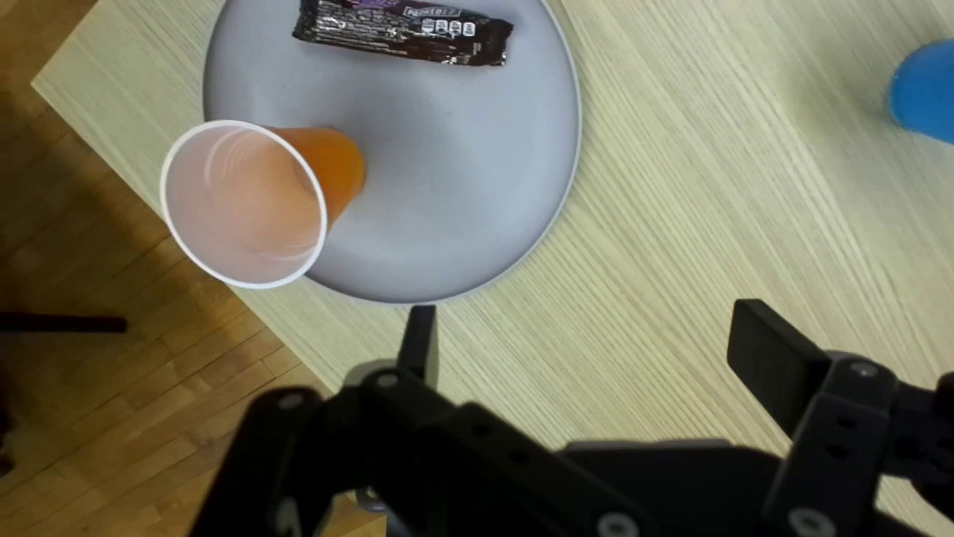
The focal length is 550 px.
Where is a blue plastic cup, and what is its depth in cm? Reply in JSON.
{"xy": [926, 92], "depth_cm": 31.5}
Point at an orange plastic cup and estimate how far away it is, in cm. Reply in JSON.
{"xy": [261, 202], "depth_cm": 35.2}
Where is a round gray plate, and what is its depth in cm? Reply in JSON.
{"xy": [463, 187], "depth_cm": 39.7}
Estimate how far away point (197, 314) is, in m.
1.441
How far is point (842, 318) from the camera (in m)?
0.399
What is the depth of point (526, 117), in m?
0.377
